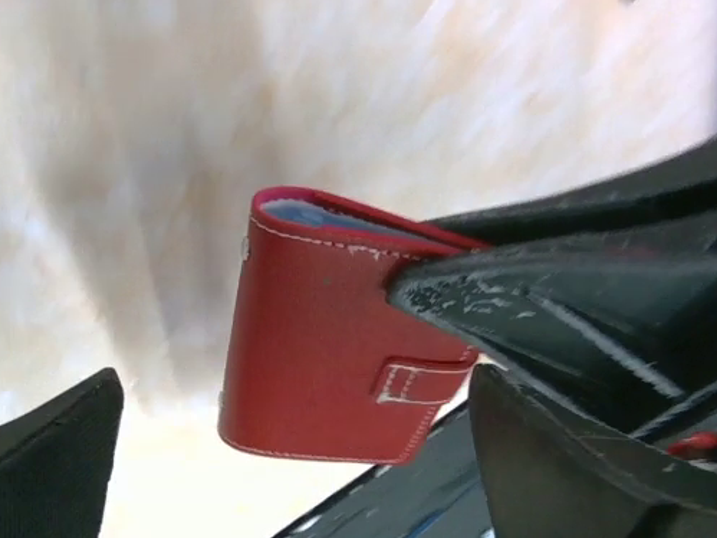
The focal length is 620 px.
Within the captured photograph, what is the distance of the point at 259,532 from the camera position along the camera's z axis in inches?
11.76

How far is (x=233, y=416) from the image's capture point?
21.0 cm

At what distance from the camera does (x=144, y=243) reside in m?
0.227

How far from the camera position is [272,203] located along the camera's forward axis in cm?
16.7

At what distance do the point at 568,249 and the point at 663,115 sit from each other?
0.440 meters

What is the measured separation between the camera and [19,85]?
0.188 meters

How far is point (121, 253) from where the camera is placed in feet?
0.727

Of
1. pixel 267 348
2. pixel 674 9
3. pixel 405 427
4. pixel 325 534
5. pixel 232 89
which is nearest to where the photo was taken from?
pixel 267 348

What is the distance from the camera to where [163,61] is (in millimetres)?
220

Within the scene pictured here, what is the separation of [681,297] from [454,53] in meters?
0.212

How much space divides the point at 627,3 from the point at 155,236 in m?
0.385

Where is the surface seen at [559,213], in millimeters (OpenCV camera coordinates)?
(52, -14, 169)

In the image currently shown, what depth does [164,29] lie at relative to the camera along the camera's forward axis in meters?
0.219

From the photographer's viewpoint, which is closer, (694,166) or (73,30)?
(694,166)

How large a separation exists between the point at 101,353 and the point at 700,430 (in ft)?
0.631

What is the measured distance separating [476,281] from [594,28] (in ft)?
1.090

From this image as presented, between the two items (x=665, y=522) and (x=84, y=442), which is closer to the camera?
(x=665, y=522)

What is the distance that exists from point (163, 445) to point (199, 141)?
125mm

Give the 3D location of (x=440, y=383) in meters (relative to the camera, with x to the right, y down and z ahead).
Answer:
(0.026, 0.038, 0.205)

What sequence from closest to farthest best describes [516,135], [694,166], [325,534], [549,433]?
1. [549,433]
2. [694,166]
3. [325,534]
4. [516,135]

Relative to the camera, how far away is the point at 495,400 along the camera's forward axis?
13.4 centimetres

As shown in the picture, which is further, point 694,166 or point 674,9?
point 674,9

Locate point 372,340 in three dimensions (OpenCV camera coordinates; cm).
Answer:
(0.4, 2.2, 19.0)
